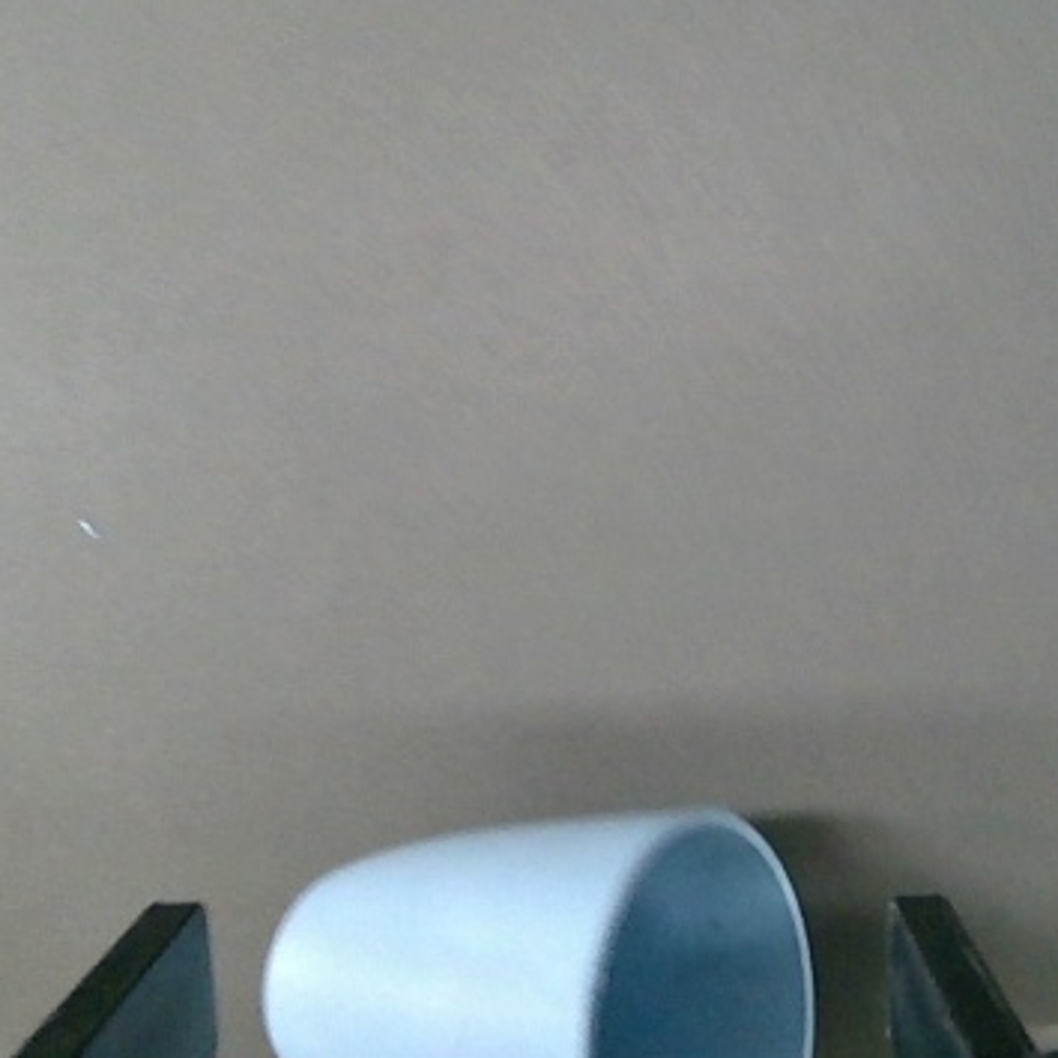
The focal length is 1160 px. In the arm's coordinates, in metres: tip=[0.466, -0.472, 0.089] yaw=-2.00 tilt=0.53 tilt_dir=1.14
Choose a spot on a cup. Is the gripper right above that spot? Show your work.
Cup: pixel (554, 1008)
Going straight down, the gripper lands at: (811, 789)
Offset right in the image ≈ -0.016 m
Offset up in the image ≈ -0.020 m
Image right, in the arm's axes = (cos(yaw), sin(yaw)) = (cos(-2.00), sin(-2.00)) = (-0.416, -0.909)
Image up, in the arm's axes = (-sin(yaw), cos(yaw)) = (0.909, -0.416)
Move = offset right · image right + offset up · image up = -0.016 · (-0.416, -0.909) + (-0.020) · (0.909, -0.416) = (-0.012, 0.023) m
Goal = tip + move = (0.466, -0.472) + (-0.012, 0.023) = (0.454, -0.449) m
Length of the move = √((-0.012)² + 0.023²) = 0.026 m
Lined up (within 0.02 m)? 0.026 ≥ 0.02, so no
